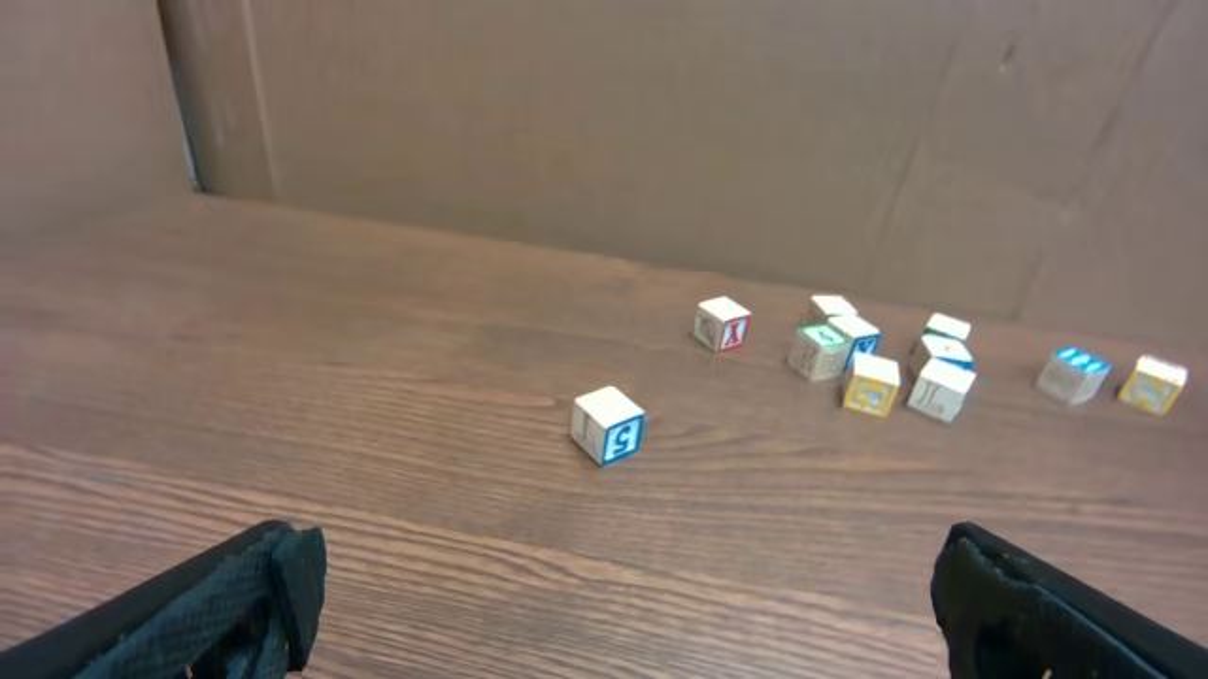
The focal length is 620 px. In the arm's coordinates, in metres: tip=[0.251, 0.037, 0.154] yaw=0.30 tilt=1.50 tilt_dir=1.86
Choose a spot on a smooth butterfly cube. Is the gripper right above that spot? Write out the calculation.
Smooth butterfly cube: pixel (606, 415)
Spot straight below the gripper: below the image
Offset right in the image ~ 0.015 m
Offset up in the image ~ 0.215 m
Image right, in the arm's axes = (cos(yaw), sin(yaw)) = (cos(0.30), sin(0.30)) = (0.955, 0.296)
Image up, in the arm's axes = (-sin(yaw), cos(yaw)) = (-0.296, 0.955)
Move = offset right * image right + offset up * image up = 0.015 * (0.955, 0.296) + 0.215 * (-0.296, 0.955) = (-0.049, 0.210) m
Goal = tip + move = (0.251, 0.037) + (-0.049, 0.210) = (0.202, 0.247) m
Length of the move = sqrt((-0.049)**2 + 0.210**2) = 0.216 m
Lined up (within 0.02 m)? 0.216 >= 0.02, so no
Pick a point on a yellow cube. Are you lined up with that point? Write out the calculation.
Yellow cube: pixel (874, 378)
Spot straight below the gripper: below the image
Offset right in the image ~ 0.199 m
Offset up in the image ~ 0.286 m
Image right, in the arm's axes = (cos(yaw), sin(yaw)) = (cos(0.30), sin(0.30)) = (0.955, 0.296)
Image up, in the arm's axes = (-sin(yaw), cos(yaw)) = (-0.296, 0.955)
Move = offset right * image right + offset up * image up = 0.199 * (0.955, 0.296) + 0.286 * (-0.296, 0.955) = (0.105, 0.332) m
Goal = tip + move = (0.251, 0.037) + (0.105, 0.332) = (0.356, 0.369) m
Length of the move = sqrt(0.105**2 + 0.332**2) = 0.348 m
Lined up (within 0.02 m)? 0.348 >= 0.02, so no
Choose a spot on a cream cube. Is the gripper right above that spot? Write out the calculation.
Cream cube: pixel (723, 319)
Spot straight below the gripper: below the image
Offset right in the image ~ 0.104 m
Offset up in the image ~ 0.349 m
Image right, in the arm's axes = (cos(yaw), sin(yaw)) = (cos(0.30), sin(0.30)) = (0.955, 0.296)
Image up, in the arm's axes = (-sin(yaw), cos(yaw)) = (-0.296, 0.955)
Move = offset right * image right + offset up * image up = 0.104 * (0.955, 0.296) + 0.349 * (-0.296, 0.955) = (-0.004, 0.364) m
Goal = tip + move = (0.251, 0.037) + (-0.004, 0.364) = (0.247, 0.401) m
Length of the move = sqrt((-0.004)**2 + 0.364**2) = 0.364 m
Lined up (within 0.02 m)? 0.364 >= 0.02, so no
